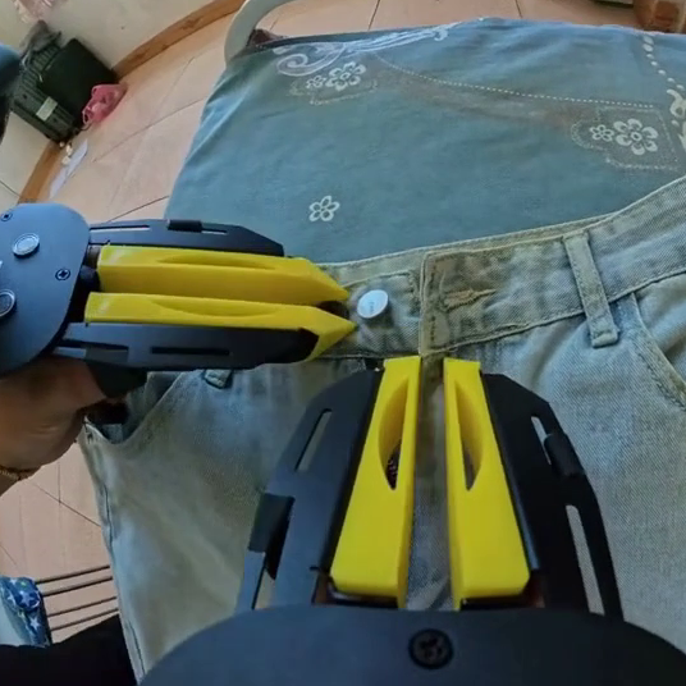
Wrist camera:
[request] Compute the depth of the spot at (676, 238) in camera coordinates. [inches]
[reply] The spot at (676, 238) lies at roughly 4.6 in from the camera.
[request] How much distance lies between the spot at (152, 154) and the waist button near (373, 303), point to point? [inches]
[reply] The distance separating the spot at (152, 154) and the waist button near (373, 303) is roughly 63.4 in.
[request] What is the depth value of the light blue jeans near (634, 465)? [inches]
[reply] Seen from the camera, the light blue jeans near (634, 465) lies at a depth of 4.3 in.
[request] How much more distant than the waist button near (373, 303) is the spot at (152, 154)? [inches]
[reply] Relative to the waist button near (373, 303), the spot at (152, 154) is further back by 45.0 in.
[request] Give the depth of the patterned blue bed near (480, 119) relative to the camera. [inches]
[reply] The distance from the camera to the patterned blue bed near (480, 119) is 7.8 in.
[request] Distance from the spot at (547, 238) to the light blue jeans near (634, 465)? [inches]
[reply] Between the light blue jeans near (634, 465) and the spot at (547, 238), the distance is 4.5 in.
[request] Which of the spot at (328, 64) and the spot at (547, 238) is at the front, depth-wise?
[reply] For the spot at (328, 64) versus the spot at (547, 238), closer to the camera is the spot at (547, 238).
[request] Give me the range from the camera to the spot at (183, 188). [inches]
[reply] The depth of the spot at (183, 188) is 11.3 in.
